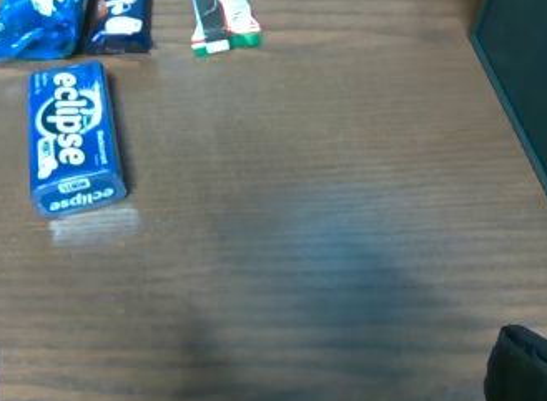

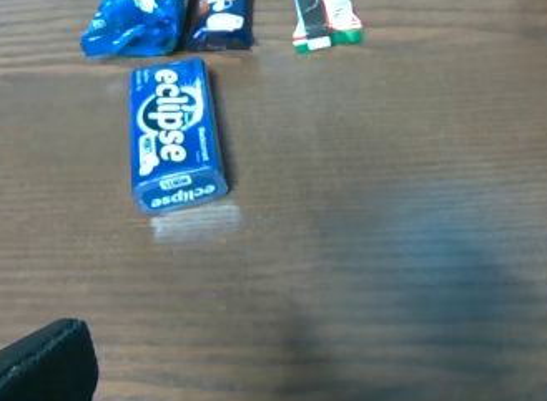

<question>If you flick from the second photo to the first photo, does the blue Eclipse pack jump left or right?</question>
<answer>Left.</answer>
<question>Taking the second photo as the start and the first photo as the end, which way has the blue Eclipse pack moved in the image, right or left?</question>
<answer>Left.</answer>
